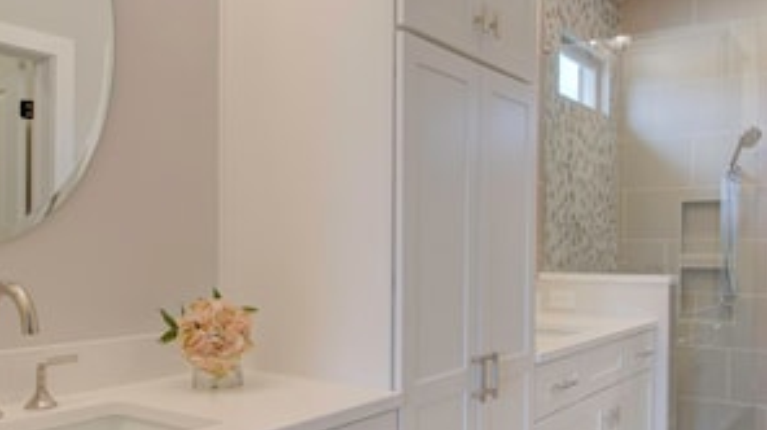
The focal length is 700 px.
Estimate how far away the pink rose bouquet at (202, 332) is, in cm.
147.2
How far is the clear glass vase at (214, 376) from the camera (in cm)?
152.3
